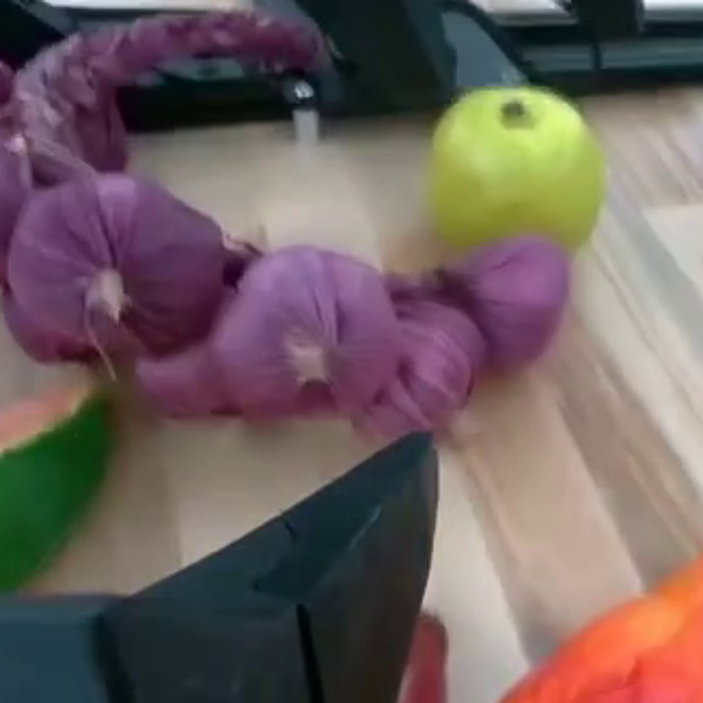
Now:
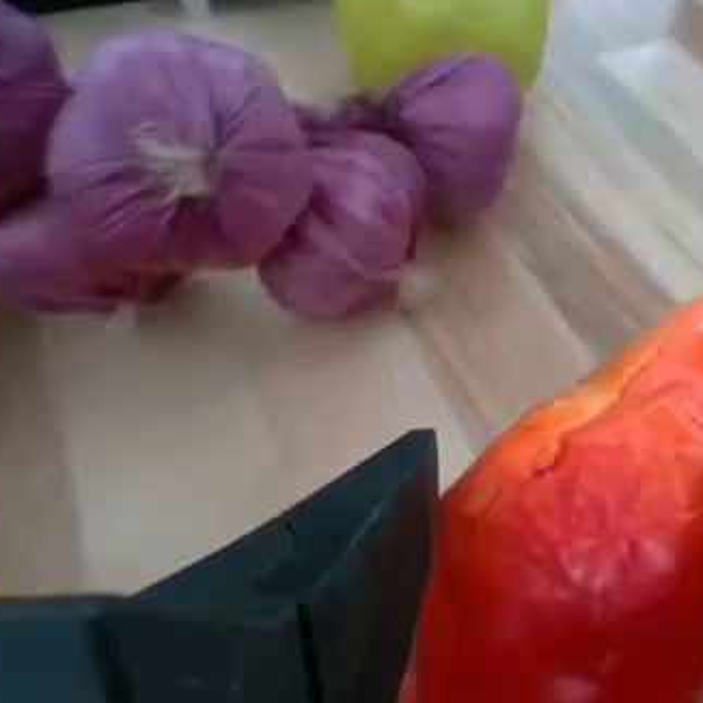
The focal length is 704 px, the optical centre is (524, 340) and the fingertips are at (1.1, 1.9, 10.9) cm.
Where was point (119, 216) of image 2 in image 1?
[258, 384]
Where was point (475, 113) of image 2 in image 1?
[531, 293]
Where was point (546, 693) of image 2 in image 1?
out of view
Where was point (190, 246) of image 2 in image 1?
[304, 404]
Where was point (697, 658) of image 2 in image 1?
out of view
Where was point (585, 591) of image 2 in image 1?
out of view
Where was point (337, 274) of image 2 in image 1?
[405, 421]
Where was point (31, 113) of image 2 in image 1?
[202, 293]
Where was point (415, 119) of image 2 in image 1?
[481, 294]
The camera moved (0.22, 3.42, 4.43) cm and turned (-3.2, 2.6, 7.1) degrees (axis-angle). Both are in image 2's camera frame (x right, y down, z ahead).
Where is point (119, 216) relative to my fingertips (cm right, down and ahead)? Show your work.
In image 1: (258, 384)
Lens distortion: small
Corrected for the turn = (258, 384) rotated by (3.2, -2.6, -7.1) degrees = (227, 380)
Parallax in y = 380 − 216 = 164 px
Pixels from centre = 380 − 340 = 40 px
Depth = (focal length × move down − pixels from centre × move ahead) / parallax = (704 × 3.42 − 40 × 4.43) / 164 = (2407.68 − 177.2) / 164 = 2230.48 / 164 = 13.6 cm
Right of the camera = (x − centre x) × depth / focal length = (119 − 524) × 13.6 / 704 = -7.8 cm
Down from the camera = (y − centre y) × depth / focal length = (216 − 340) × 13.6 / 704 = -2.4 cm
From the fingertips = (right, down, depth) − fingertips = (-7.8, -2.4, 13.6) − (1.1, 1.9, 10.9) = (-8.9, -4.3, 2.7) cm
Between the fingers? no
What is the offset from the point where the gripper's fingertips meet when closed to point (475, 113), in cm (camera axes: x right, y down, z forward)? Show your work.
In image 1: (531, 293)
Lens distortion: small
Corrected for the turn = (531, 293) rotated by (3.2, -2.6, -7.1) degrees = (491, 255)
Parallax in y = 255 − 113 = 142 px
Pixels from centre = 255 − 340 = -85 px
Depth = (focal length × move down − pixels from centre × move ahead) / parallax = (704 × 3.42 − (-85) × 4.43) / 142 = (2407.68 − (-376.55)) / 142 = 2784.23 / 142 = 19.6 cm
Right of the camera = (x − centre x) × depth / focal length = (475 − 524) × 19.6 / 704 = -1.4 cm
Down from the camera = (y − centre y) × depth / focal length = (113 − 340) × 19.6 / 704 = -6.3 cm
From the fingertips = (right, down, depth) − fingertips = (-1.4, -6.3, 19.6) − (1.1, 1.9, 10.9) = (-2.5, -8.2, 8.7) cm
Between the fingers? no
